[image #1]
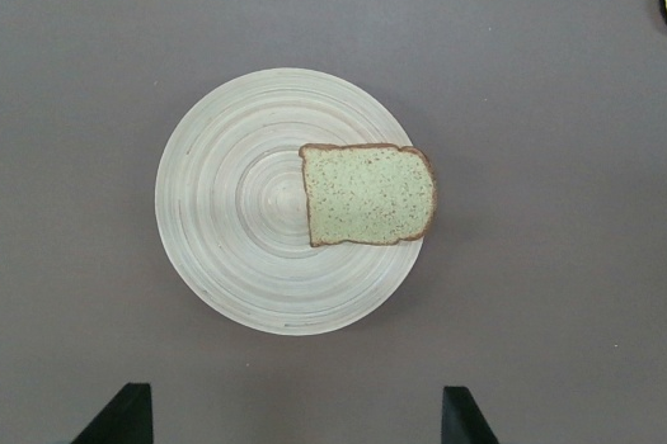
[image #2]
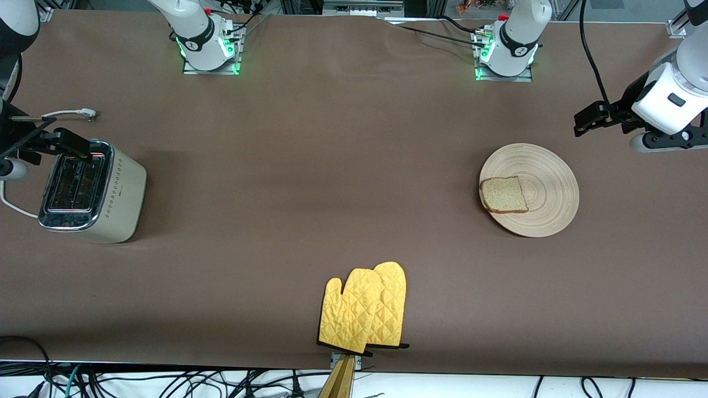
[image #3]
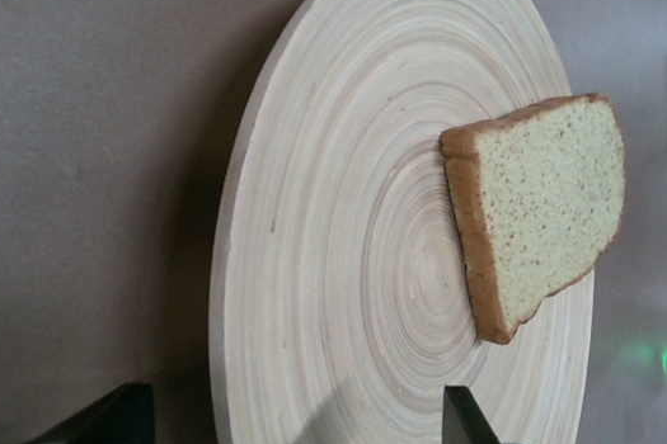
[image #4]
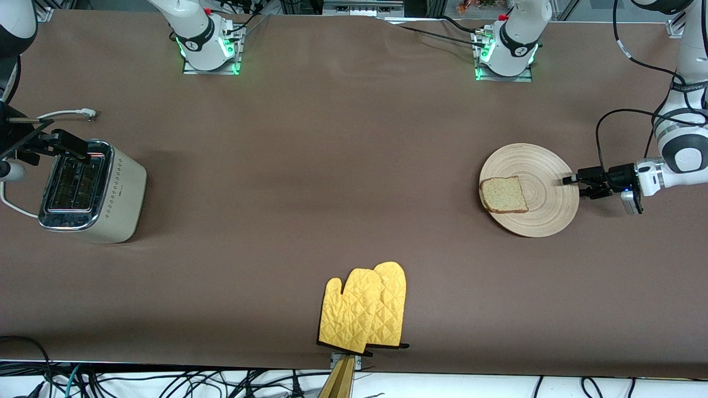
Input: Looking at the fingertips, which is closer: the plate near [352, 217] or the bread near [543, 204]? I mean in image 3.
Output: plate
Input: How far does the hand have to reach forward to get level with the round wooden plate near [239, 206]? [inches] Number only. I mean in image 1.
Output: 16.0
